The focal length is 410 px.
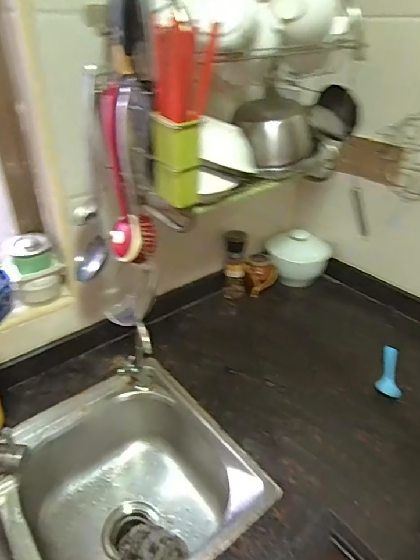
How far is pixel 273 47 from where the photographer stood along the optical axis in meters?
0.613

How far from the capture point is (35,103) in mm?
687

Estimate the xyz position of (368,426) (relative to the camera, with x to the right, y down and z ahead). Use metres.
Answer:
(0.296, 0.274, 0.783)

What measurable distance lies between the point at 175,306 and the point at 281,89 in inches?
23.36

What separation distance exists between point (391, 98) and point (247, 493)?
34.59 inches

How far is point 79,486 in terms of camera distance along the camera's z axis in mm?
842

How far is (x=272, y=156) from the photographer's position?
0.833 metres

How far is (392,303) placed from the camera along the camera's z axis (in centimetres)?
107.3

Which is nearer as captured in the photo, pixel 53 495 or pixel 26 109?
pixel 26 109

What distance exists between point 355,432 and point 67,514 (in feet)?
1.881

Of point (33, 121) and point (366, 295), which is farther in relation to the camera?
point (366, 295)

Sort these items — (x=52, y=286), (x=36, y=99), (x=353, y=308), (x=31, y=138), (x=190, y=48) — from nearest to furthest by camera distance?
(x=190, y=48)
(x=36, y=99)
(x=31, y=138)
(x=52, y=286)
(x=353, y=308)

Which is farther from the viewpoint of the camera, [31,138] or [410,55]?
[410,55]

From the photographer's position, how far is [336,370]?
92.6 cm

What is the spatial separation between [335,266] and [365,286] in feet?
0.324

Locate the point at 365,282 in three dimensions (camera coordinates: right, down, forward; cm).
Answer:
(41.9, 0.7, 111.1)

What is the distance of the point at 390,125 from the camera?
37.11 inches

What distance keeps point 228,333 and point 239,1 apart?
2.264 ft

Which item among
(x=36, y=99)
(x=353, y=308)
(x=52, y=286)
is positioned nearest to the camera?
(x=36, y=99)

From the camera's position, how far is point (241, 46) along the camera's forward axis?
0.563 meters

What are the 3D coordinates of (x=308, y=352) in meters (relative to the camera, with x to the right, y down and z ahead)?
(0.232, 0.170, 0.979)

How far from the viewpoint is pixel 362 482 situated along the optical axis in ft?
2.312

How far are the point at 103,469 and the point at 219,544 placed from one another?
34.6cm
